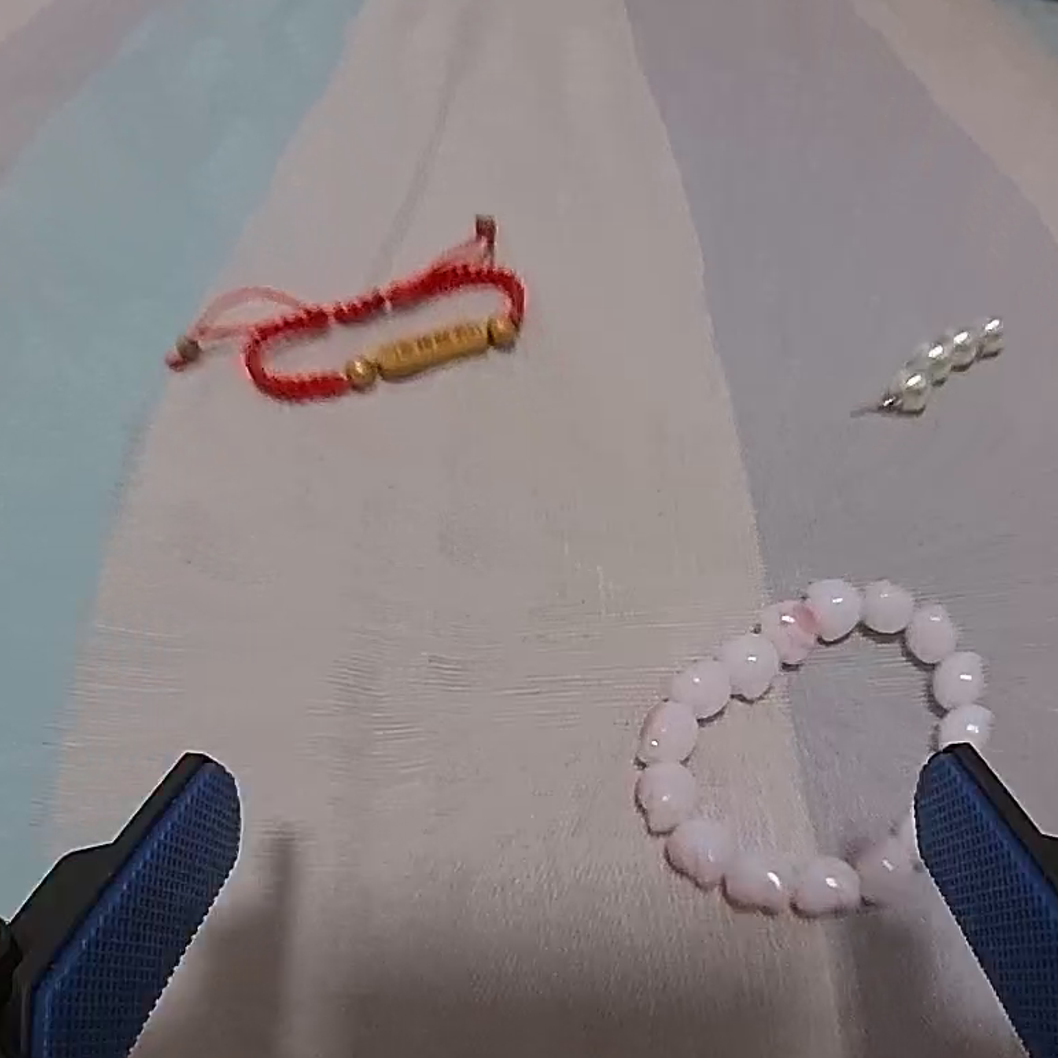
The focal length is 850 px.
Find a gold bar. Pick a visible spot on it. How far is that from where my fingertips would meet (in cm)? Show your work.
Where the fingertips would meet: at (572, 753), depth ~ 13.1 cm
Gold bar: at (439, 347), depth ~ 20.9 cm
Forward = object depth - fingertip depth = 20.9 - 13.1 = 7.8 cm
Right of the fingertips ~ -3.4 cm
Down from the fingertips ~ -8.2 cm
Distance = sqrt(forward**2 + right**2 + down**2) = sqrt(7.8**2 + (-3.4)**2 + (-8.2)**2) = 11.8 cm
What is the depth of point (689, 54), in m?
0.353
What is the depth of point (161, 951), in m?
0.082
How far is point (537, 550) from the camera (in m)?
0.179
